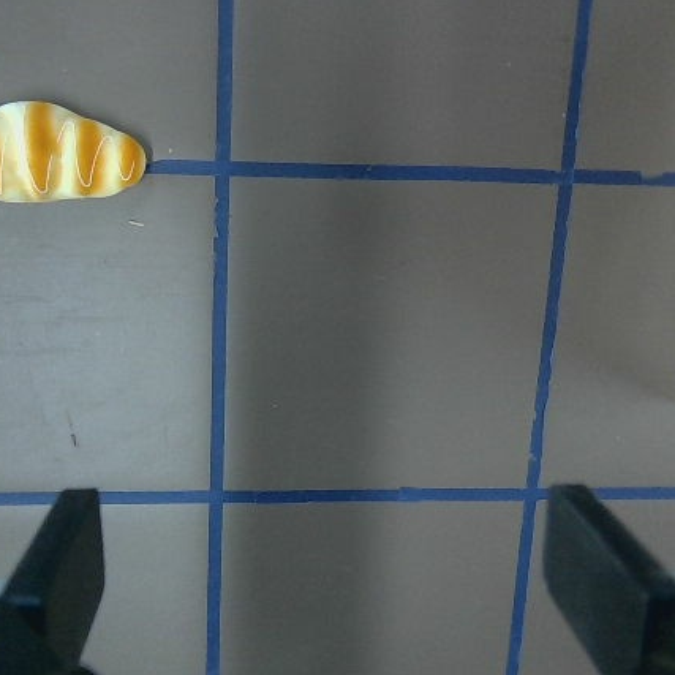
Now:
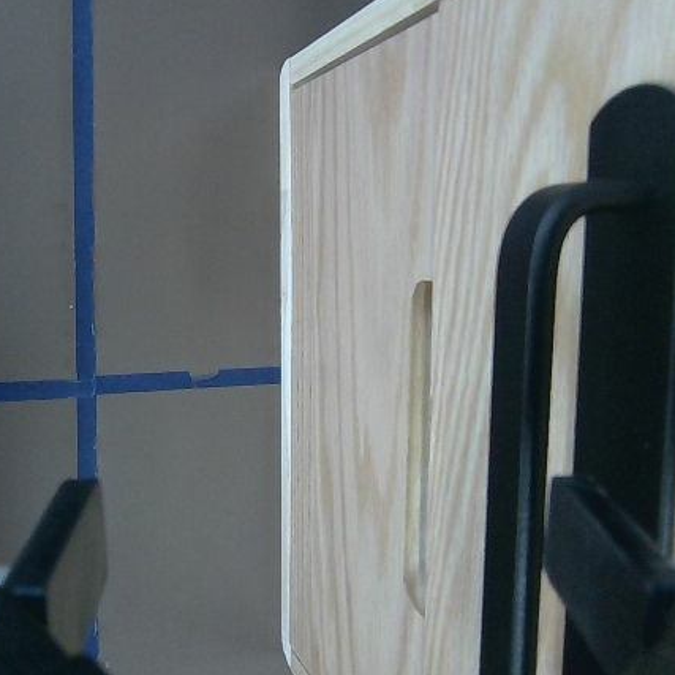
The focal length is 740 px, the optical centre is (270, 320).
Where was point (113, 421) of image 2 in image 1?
[582, 204]
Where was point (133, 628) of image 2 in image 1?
[575, 363]
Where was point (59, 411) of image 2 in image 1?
[545, 193]
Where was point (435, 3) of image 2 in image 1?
out of view
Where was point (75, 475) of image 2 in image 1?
[550, 242]
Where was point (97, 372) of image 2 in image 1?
[575, 166]
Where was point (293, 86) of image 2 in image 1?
out of view
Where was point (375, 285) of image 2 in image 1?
out of view
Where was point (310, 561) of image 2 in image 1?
out of view
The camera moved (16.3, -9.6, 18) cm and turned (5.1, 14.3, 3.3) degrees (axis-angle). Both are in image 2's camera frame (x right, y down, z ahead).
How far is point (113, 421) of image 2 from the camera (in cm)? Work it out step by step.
In image 1: (582, 204)
Lens distortion: small
Without the rotation = (582, 204) rotated by (-5.1, -14.3, -3.3) degrees = (375, 265)
Shift in x = 375 − 113 = 262 px
Pixels from centre = 375 − 270 = 105 px
Depth = (focal length × move right − pixels from centre × move ahead) / shift = (740 × 16.3 − 105 × 18) / 262 = (12062 − 1890) / 262 = 10172 / 262 = 38.8 cm
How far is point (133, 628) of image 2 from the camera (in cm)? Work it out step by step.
In image 1: (575, 363)
Lens distortion: small
Without the rotation = (575, 363) rotated by (-5.1, -14.3, -3.3) degrees = (380, 413)
Shift in x = 380 − 133 = 247 px
Pixels from centre = 380 − 270 = 110 px
Depth = (focal length × move right − pixels from centre × move ahead) / shift = (740 × 16.3 − 110 × 18) / 247 = (12062 − 1980) / 247 = 10082 / 247 = 40.8 cm
